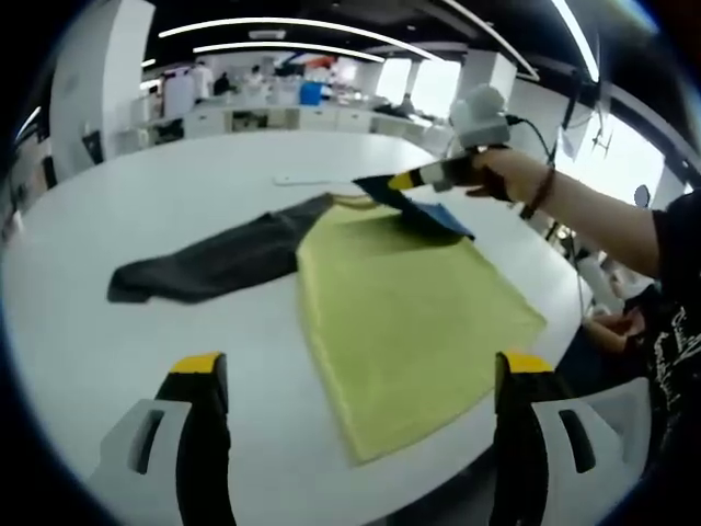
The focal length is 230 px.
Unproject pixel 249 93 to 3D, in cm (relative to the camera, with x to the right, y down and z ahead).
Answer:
(-101.7, -152.9, 157.2)

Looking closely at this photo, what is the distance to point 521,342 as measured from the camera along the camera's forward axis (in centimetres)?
26.6

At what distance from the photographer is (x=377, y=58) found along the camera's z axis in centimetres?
415.9

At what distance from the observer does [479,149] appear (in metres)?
0.226

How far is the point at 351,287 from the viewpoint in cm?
29.0

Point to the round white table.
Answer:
[133,208]

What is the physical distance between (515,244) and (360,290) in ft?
1.464

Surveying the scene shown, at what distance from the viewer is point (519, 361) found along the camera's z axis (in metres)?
0.081

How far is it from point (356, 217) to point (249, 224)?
188 mm

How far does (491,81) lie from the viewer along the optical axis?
8.820ft

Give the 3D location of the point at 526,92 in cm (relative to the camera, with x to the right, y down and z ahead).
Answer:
(332.5, -331.9, 280.5)

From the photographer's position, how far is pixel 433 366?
226mm

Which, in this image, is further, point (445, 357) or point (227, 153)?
point (227, 153)

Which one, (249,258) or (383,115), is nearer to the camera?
(249,258)

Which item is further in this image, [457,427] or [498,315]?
[498,315]

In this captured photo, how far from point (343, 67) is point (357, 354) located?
6338 millimetres

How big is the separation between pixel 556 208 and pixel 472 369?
0.669ft

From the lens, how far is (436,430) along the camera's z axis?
17.0 centimetres
